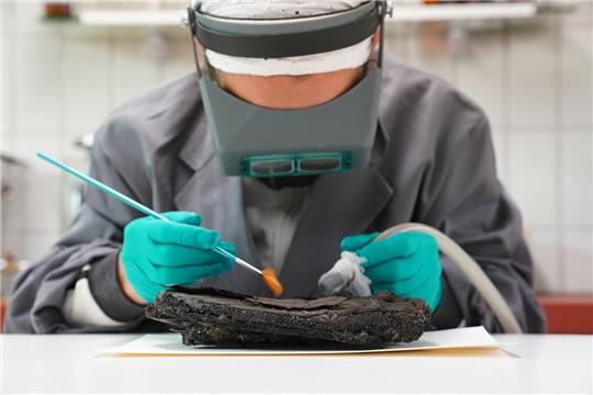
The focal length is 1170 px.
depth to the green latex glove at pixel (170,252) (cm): 94.9
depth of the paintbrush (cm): 93.0
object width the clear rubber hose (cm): 1.4
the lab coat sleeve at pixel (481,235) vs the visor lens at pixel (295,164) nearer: visor lens
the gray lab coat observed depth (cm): 111.1
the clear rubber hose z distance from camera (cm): 101.5
